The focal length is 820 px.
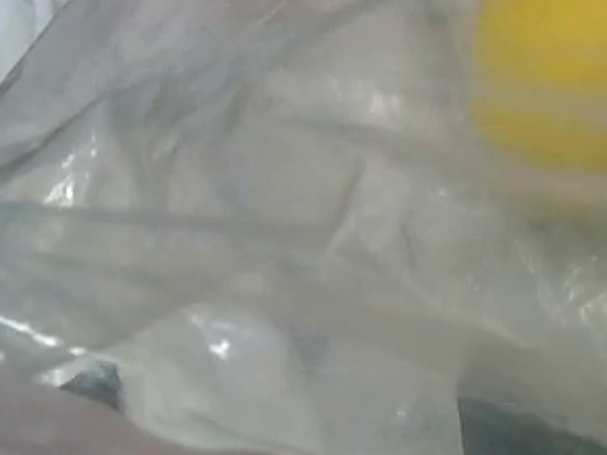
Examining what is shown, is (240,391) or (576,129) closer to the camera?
(576,129)

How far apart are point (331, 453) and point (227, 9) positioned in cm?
13.6

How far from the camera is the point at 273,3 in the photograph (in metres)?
0.248

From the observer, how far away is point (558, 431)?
104mm

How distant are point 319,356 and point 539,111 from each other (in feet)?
0.289

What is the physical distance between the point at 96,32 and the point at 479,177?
137mm

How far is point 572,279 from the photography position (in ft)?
0.671

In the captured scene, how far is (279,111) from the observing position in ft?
0.786

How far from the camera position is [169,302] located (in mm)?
245

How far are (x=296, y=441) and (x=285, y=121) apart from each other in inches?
3.57

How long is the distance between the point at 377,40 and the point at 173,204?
0.078m

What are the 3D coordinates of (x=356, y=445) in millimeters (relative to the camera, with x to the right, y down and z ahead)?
(14, 58, 215)

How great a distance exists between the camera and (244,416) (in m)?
0.228

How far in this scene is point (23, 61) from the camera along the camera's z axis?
287 millimetres

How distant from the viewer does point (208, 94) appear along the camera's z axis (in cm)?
24.8

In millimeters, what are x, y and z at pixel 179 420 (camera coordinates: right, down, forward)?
(-35, 56, 233)

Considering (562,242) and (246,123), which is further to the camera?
(246,123)

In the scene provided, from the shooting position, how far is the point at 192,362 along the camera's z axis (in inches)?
9.36

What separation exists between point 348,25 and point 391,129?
0.034 m

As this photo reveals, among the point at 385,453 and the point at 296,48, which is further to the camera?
the point at 296,48

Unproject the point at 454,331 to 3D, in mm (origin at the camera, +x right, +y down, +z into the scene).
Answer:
(40, 27, 212)
